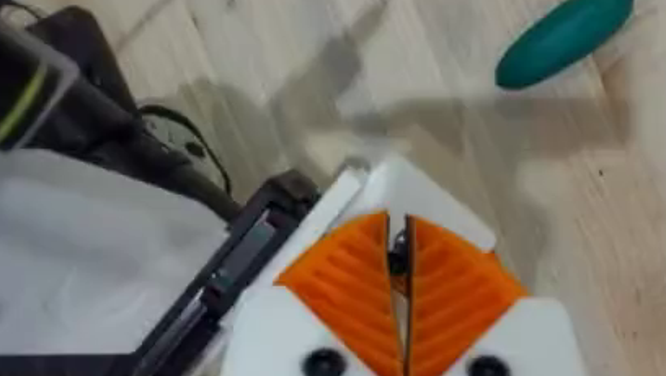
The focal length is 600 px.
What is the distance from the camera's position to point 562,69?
351 mm

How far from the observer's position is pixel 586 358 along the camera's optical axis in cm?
38.6

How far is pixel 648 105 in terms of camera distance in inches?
14.25

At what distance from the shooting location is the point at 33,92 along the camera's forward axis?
119 millimetres

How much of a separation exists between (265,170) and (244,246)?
7.91 inches

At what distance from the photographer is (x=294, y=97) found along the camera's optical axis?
1.318 feet

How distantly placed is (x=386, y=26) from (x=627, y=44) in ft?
0.50

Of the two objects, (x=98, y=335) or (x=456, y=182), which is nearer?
(x=98, y=335)

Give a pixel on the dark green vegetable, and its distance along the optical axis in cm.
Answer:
(567, 38), 33.8 cm

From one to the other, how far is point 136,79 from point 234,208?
22.0 cm

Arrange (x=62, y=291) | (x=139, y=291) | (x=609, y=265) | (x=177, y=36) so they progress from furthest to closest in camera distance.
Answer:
1. (x=177, y=36)
2. (x=609, y=265)
3. (x=139, y=291)
4. (x=62, y=291)

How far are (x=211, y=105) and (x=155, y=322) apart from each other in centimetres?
22.7

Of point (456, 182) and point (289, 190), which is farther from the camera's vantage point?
point (456, 182)

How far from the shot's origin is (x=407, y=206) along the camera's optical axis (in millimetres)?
219

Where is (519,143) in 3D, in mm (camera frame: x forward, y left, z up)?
(379, -121, 29)

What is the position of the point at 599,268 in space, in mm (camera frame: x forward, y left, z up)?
(378, -176, -53)

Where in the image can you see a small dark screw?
(399, 254)

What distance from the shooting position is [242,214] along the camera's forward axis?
216 mm

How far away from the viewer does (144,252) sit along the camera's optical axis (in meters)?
0.19
